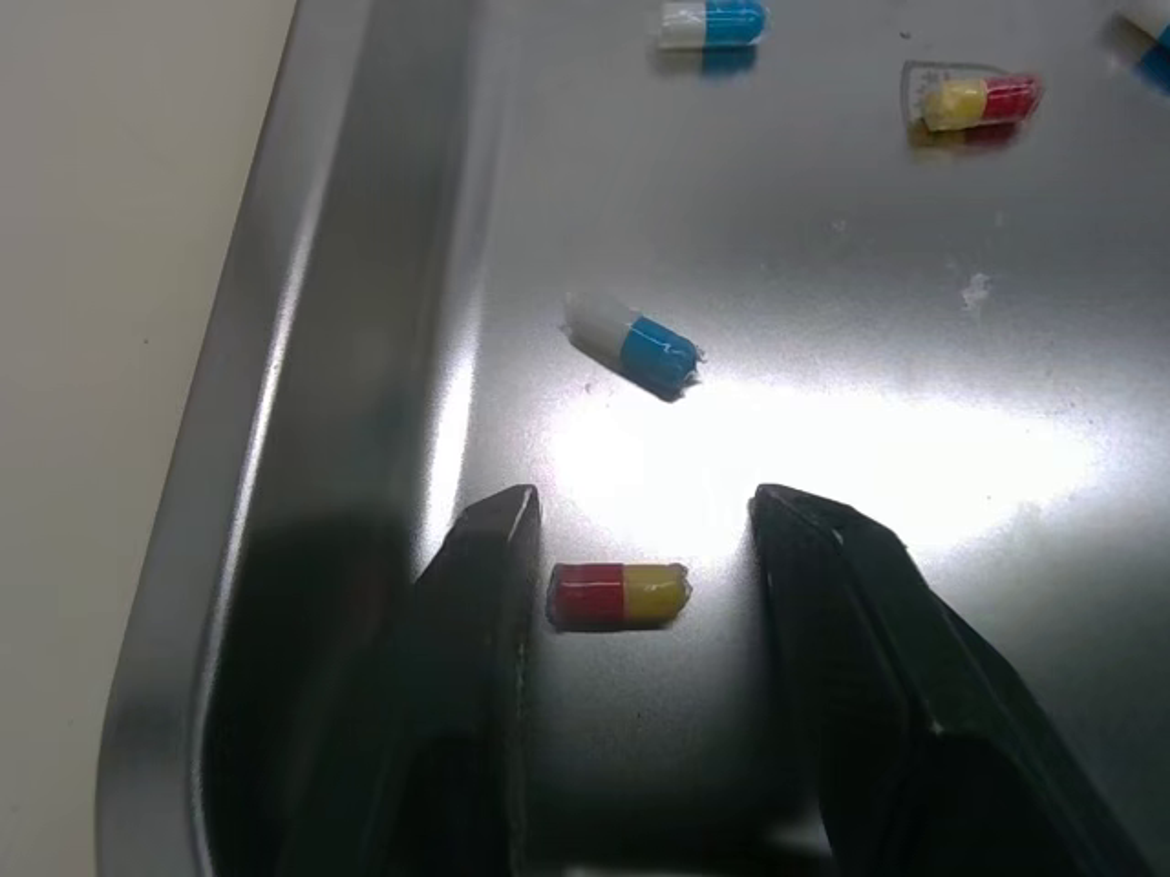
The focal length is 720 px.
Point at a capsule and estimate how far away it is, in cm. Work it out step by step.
Location: (591, 594)
Edge pixels: (549, 598), (688, 595)
Apparent size = √((688 − 549)² + (598 − 595)²) = 139 px
Actual size ≈ 1.9 cm
Distance from the camera = focal length × actual size ÷ apparent size = 720 × 1.9 ÷ 139 = 9.8 cm
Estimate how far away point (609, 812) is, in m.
0.092
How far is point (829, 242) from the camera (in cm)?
12.2
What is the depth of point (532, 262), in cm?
12.0
